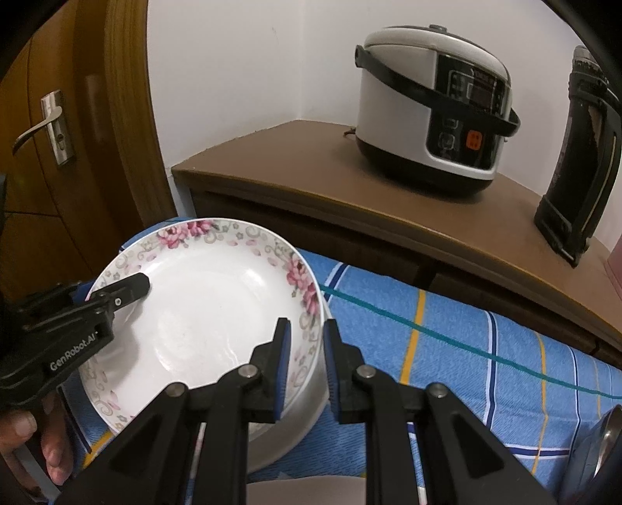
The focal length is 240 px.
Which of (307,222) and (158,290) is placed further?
(307,222)

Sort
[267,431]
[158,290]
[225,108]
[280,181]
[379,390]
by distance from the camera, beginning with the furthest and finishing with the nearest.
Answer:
[225,108]
[280,181]
[158,290]
[267,431]
[379,390]

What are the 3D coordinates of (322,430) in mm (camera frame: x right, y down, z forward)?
(11, 99, 118)

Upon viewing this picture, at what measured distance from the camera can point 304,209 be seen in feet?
0.798

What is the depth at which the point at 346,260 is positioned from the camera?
0.259m

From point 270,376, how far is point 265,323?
0.081m

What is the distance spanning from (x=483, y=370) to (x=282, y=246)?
0.628 ft

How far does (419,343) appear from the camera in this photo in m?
0.160

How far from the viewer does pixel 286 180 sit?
25.4 cm

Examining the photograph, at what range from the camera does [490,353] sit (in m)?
0.146

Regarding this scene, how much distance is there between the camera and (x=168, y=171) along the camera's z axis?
0.298 meters

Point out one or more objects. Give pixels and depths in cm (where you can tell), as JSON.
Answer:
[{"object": "white rice cooker", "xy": [432, 109], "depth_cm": 17.0}, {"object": "plain white dish", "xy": [307, 392], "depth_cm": 11.0}, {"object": "black flask", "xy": [575, 155]}]

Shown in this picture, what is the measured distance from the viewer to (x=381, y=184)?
0.253 metres

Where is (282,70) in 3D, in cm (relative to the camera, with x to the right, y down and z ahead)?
(-4.9, -45.4, 41.4)

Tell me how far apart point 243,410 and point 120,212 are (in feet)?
1.414

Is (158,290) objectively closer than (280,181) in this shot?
Yes

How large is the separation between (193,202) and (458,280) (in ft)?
1.318

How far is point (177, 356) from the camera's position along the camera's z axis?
138 mm
